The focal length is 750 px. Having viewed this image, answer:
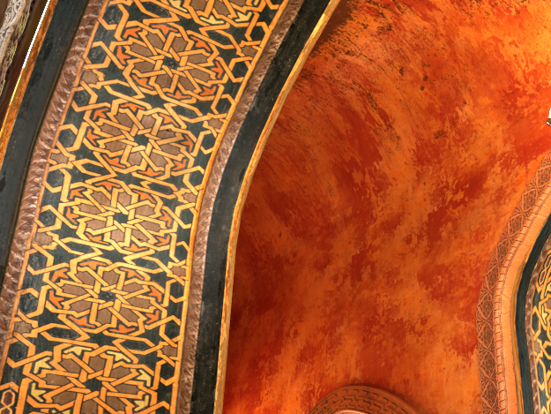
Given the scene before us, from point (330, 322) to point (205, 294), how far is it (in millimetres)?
3160

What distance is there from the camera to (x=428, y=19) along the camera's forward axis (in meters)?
5.49

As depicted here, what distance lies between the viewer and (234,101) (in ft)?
12.7

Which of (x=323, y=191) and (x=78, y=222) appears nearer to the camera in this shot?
(x=78, y=222)

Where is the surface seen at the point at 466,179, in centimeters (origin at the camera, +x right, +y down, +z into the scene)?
(146, -22, 563)

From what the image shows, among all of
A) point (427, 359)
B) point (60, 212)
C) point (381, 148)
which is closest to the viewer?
point (60, 212)

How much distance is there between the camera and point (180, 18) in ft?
11.8

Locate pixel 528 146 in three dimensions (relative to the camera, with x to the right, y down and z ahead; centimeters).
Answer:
(178, -44, 516)

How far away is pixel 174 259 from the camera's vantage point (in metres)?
3.74

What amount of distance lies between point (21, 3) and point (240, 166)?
3.94 ft

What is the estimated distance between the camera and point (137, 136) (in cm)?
375

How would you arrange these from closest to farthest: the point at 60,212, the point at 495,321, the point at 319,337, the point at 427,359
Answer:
the point at 60,212 < the point at 495,321 < the point at 427,359 < the point at 319,337

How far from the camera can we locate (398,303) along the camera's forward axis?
595cm

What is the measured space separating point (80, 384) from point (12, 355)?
0.28 metres

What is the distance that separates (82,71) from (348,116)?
3243mm

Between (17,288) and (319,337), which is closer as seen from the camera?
(17,288)

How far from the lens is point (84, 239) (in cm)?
355

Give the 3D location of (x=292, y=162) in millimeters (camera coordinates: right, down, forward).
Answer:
(164, -411, 7185)

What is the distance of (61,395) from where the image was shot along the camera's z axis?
127 inches

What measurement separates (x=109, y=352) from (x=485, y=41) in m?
3.44

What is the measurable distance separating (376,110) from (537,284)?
2089 millimetres

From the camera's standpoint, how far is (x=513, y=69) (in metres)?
5.23

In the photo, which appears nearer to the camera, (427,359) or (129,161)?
(129,161)
